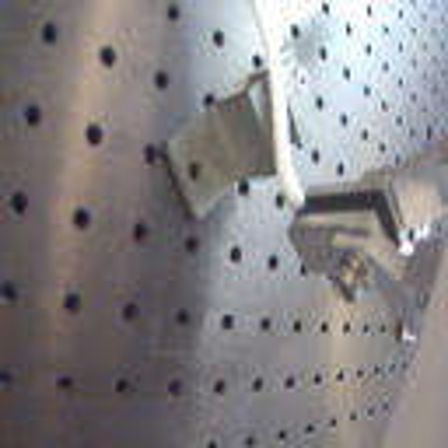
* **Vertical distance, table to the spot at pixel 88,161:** 0 mm.
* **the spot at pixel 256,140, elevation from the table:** 23 mm.
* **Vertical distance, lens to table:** 139 mm.
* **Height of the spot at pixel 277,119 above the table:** 37 mm.
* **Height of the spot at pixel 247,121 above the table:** 22 mm.
